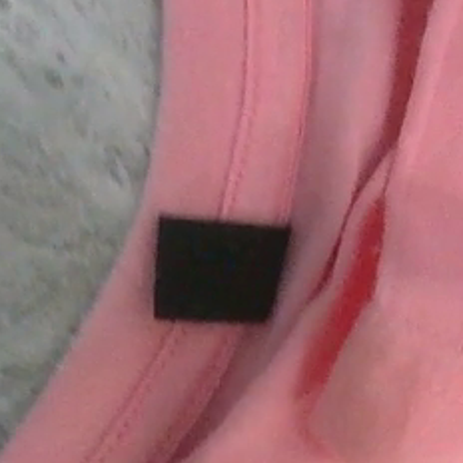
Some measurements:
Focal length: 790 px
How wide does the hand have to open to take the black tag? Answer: Roughly 0.8 inches
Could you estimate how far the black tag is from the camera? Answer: Roughly 4.7 inches
